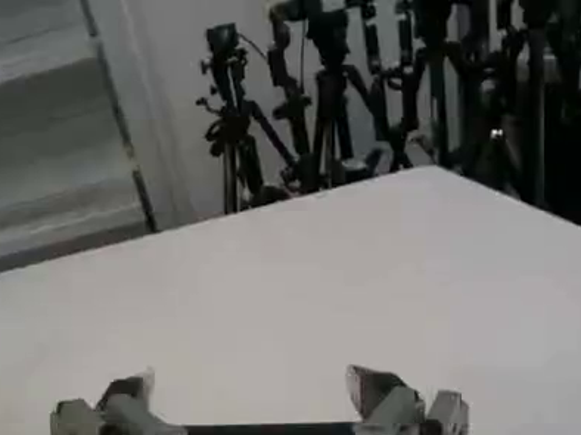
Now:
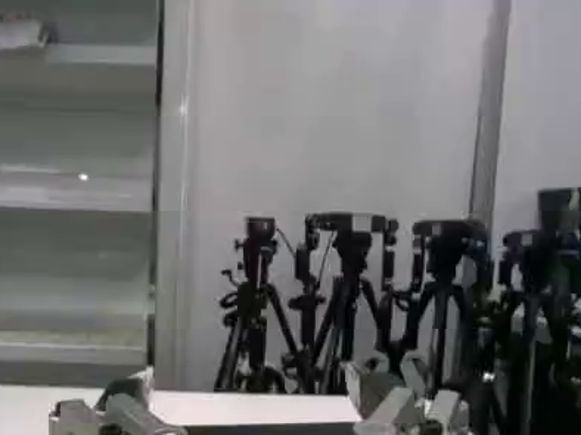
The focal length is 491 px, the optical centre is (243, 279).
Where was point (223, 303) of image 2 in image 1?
[208, 136]
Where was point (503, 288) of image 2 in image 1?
[503, 33]
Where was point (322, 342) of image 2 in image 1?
[319, 150]
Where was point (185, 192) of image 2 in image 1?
[132, 25]
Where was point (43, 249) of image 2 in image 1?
[8, 135]
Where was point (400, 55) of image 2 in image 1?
out of view
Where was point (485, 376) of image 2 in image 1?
[494, 133]
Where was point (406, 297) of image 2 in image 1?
[397, 74]
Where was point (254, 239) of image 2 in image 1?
[219, 54]
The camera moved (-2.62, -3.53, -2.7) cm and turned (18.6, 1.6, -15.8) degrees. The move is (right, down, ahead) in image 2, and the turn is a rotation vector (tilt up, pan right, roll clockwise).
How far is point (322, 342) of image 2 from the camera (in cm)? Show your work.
In image 1: (319, 150)
Lens distortion: small
Without the rotation = (319, 150) rotated by (-18.6, -1.6, 15.8) degrees = (313, 333)
Disparity in x = 313 − 322 = -9 px, too small to triangulate
Estimated depth ≈ 134.1 cm
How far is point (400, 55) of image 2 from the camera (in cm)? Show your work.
In image 1: out of view, so can't triangulate
Estimated depth ≈ 169.5 cm
